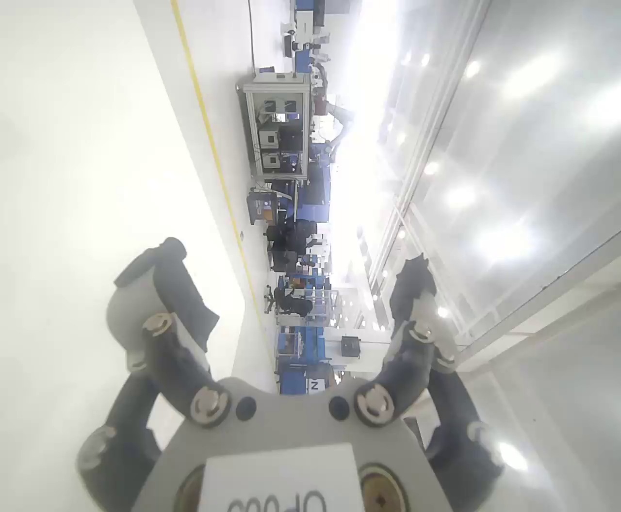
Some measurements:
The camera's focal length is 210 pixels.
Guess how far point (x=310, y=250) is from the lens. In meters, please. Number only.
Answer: 5.732
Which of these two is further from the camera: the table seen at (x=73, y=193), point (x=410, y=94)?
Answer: point (x=410, y=94)
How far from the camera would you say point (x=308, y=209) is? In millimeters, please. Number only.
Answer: 4323
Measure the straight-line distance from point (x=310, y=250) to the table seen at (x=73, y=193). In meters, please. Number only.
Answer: 5.518
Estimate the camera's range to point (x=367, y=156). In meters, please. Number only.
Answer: 6.392
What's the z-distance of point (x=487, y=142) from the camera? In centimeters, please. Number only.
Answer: 425.3
